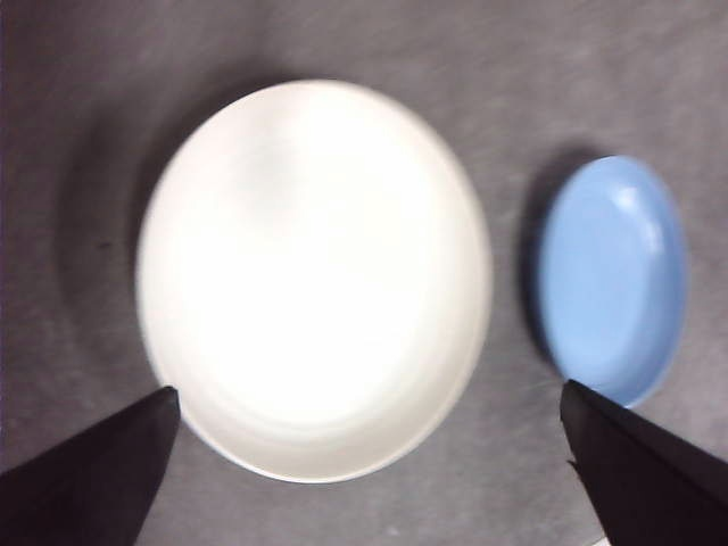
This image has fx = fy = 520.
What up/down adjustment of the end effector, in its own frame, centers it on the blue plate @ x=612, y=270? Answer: Down by 7.8 centimetres
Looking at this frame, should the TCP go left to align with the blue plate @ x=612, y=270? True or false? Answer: False
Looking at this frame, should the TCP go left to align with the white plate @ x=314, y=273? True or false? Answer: True
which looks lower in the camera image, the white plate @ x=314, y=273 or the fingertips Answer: The fingertips
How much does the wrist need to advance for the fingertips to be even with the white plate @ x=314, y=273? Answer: Approx. 15.7 centimetres
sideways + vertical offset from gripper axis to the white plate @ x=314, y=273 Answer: Left by 3.3 centimetres, down by 2.7 centimetres
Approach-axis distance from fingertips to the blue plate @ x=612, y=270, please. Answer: Approx. 30.1 centimetres
